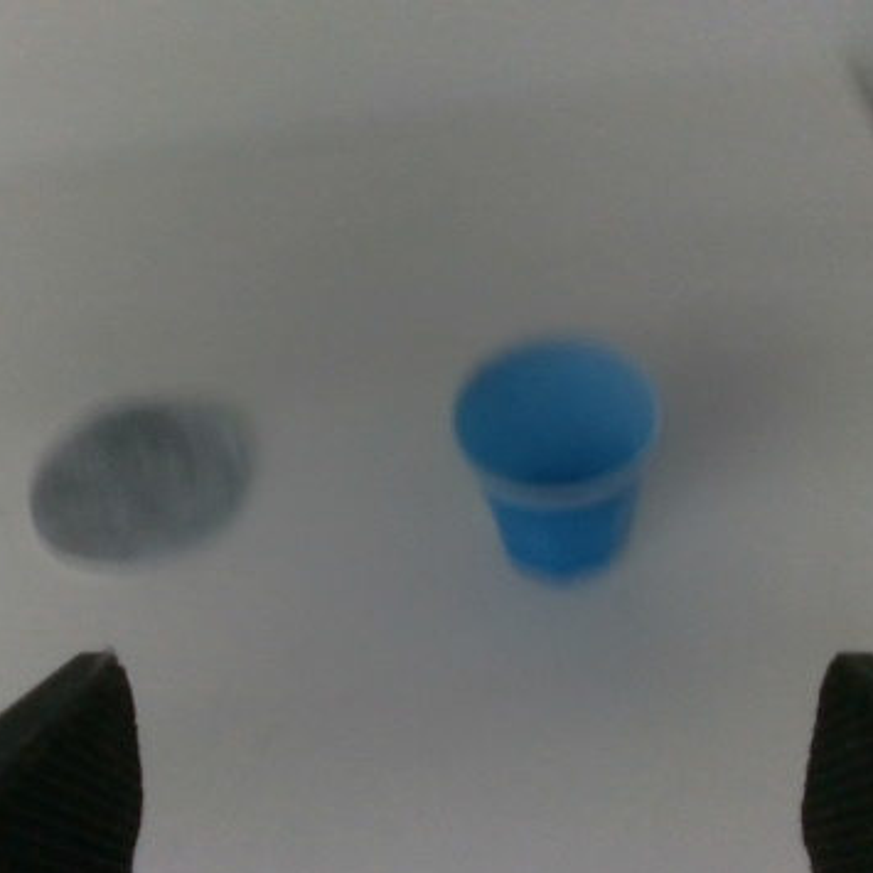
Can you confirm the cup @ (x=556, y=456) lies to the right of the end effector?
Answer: Yes
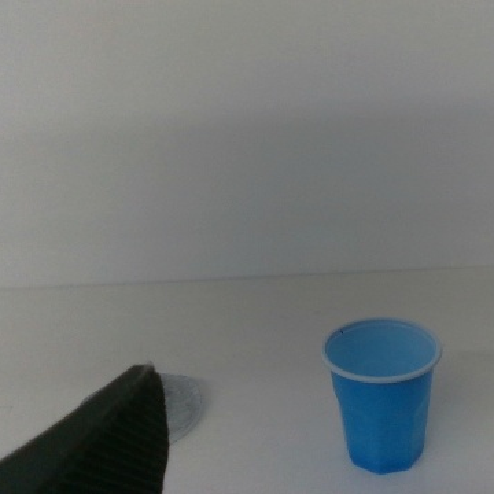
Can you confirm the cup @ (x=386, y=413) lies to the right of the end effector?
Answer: Yes
